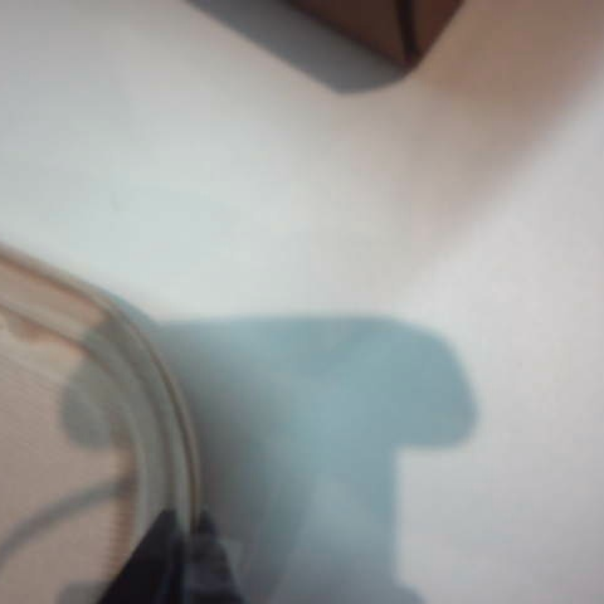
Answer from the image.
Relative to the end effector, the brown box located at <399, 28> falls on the right.
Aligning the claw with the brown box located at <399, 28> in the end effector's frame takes 3.9 centimeters to the right and 7.2 centimeters up.
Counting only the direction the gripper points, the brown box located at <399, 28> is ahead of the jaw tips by 5.9 centimeters.
